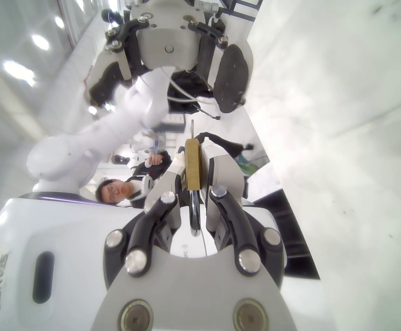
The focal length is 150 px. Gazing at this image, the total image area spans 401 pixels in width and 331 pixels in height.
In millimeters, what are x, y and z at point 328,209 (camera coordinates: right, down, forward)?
(189, 73, 205)

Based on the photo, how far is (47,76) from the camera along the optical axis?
10.415 ft

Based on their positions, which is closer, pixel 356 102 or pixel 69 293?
pixel 356 102

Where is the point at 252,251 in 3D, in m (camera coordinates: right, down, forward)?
(0.022, 0.037, 0.058)

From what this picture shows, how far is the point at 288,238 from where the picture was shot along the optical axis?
1.985 ft

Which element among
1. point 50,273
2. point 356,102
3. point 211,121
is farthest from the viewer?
point 211,121

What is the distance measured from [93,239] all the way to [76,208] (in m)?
0.070

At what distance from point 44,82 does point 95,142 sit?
15.005ft

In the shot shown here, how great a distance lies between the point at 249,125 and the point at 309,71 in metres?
1.211

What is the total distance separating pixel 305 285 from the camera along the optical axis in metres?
0.477

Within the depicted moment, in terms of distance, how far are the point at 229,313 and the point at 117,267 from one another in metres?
0.047

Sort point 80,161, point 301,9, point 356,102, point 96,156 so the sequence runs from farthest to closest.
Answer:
point 96,156 → point 80,161 → point 301,9 → point 356,102

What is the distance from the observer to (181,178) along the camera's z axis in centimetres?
9.8

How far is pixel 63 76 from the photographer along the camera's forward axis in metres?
3.467

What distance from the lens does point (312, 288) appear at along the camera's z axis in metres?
0.456

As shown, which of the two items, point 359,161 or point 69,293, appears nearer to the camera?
point 359,161

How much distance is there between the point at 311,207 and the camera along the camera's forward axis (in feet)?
0.758

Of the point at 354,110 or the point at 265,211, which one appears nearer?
the point at 354,110

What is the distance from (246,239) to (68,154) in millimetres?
427

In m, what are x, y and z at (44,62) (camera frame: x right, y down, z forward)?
(-3.407, -2.134, 3.025)

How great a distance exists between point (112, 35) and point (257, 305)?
19.9 centimetres

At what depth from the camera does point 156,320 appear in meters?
0.045

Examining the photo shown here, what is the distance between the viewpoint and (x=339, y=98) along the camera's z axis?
188 millimetres
